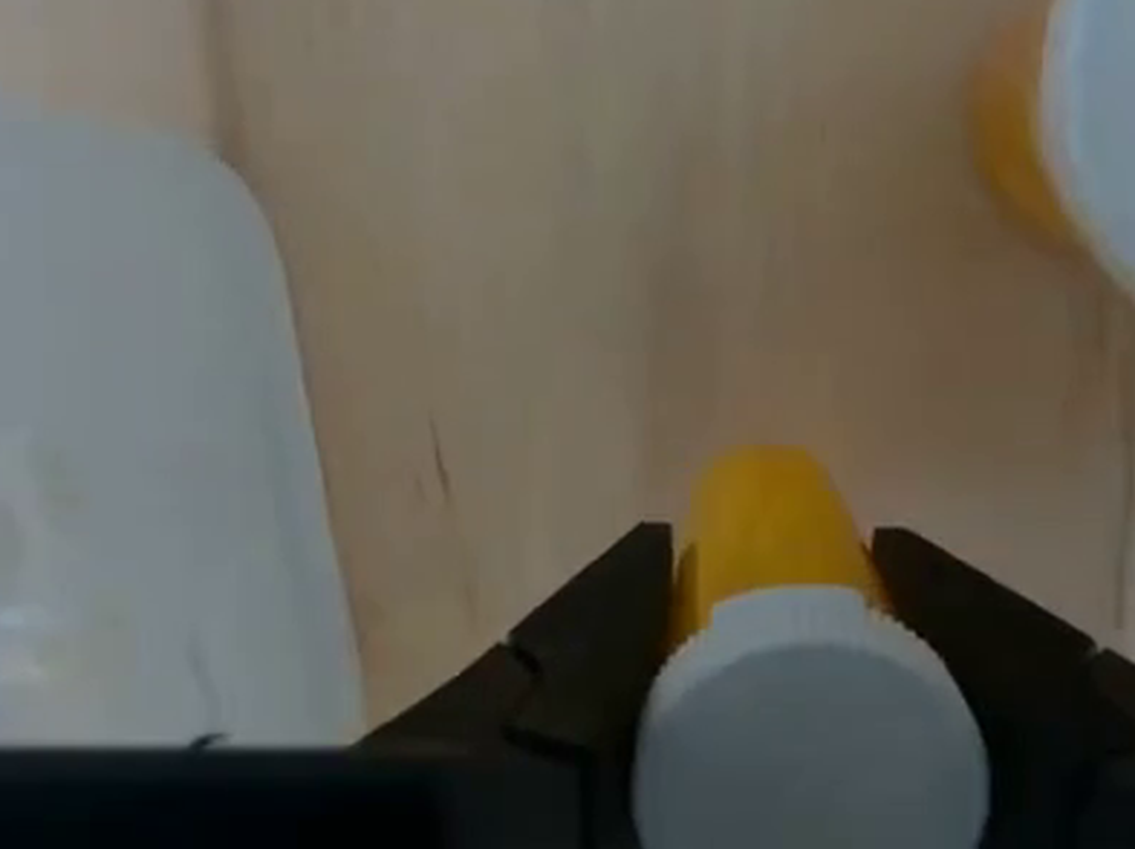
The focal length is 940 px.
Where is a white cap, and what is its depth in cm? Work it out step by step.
Pixel: (810, 772)
Edge pixels: (636, 758), (983, 758)
Size in the image = 983 − 636 = 347 px
True size ≈ 2.5 cm
Depth = focal length × true size / size in the image = 940 × 2.5 / 347 = 6.8 cm
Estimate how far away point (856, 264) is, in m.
0.139
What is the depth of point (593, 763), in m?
0.063
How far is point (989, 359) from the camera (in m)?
0.140
